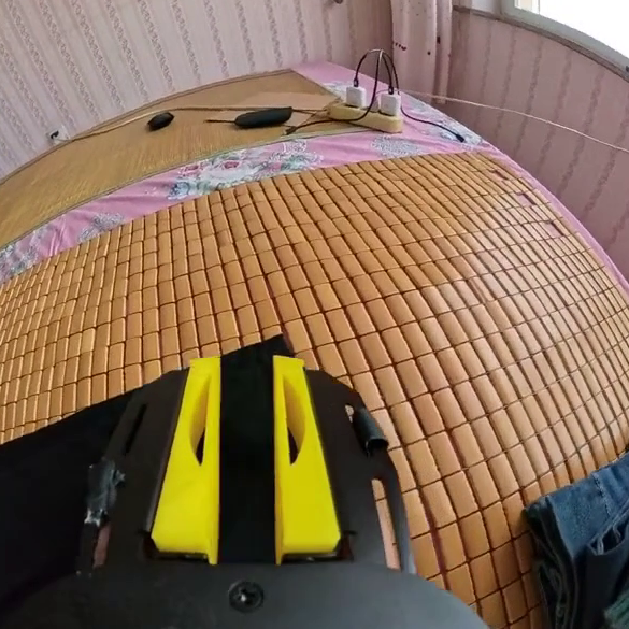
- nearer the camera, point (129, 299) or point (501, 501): point (501, 501)
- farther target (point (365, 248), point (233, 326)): point (365, 248)
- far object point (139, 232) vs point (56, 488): point (139, 232)
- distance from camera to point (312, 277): 37cm
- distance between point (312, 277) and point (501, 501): 31cm
